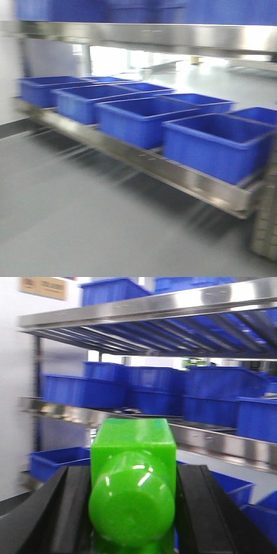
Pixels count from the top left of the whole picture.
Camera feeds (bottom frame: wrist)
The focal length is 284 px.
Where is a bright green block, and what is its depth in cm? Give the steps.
Pixel: (133, 479)
Edge pixels: (91, 486), (175, 486)
Size in pixels = 175 - 91 = 84 px
Real size ~ 2.8 cm
Distance from the camera = focal length * real size / size in pixels = 284 * 2.8 / 84 = 9.5 cm
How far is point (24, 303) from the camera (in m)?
1.99
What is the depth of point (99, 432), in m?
0.12
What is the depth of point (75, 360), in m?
2.36
